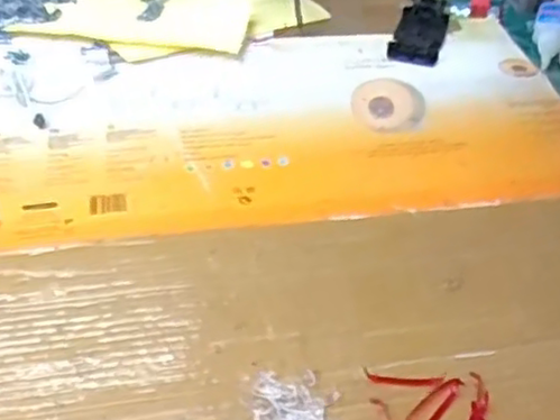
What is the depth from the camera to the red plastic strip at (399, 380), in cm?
41.4
